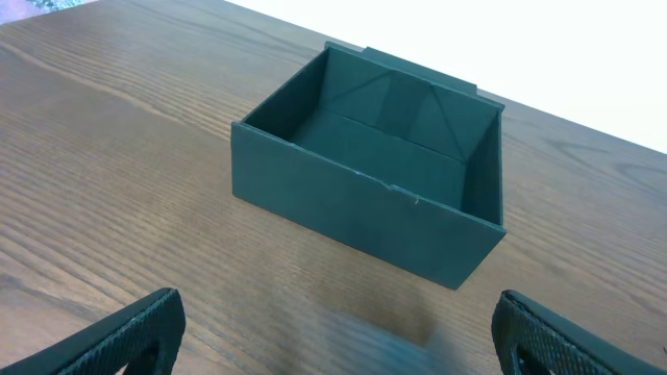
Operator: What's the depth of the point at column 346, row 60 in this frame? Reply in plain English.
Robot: From the lens, the point at column 346, row 60 is about 0.367 m away.
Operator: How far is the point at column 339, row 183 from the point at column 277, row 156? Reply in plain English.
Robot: Straight-line distance, the point at column 339, row 183 to the point at column 277, row 156: 0.048 m.
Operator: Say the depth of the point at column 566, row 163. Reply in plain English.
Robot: The point at column 566, row 163 is at a depth of 0.451 m.
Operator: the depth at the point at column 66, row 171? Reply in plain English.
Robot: The range from the camera to the point at column 66, row 171 is 0.279 m.
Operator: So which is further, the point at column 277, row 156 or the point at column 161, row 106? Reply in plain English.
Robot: From the camera's viewpoint, the farther of the point at column 277, row 156 and the point at column 161, row 106 is the point at column 161, row 106.
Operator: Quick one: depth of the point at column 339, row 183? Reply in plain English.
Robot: The camera depth at the point at column 339, row 183 is 0.237 m.
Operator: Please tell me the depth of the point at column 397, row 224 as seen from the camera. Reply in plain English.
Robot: The distance between the camera and the point at column 397, row 224 comes out to 0.243 m.
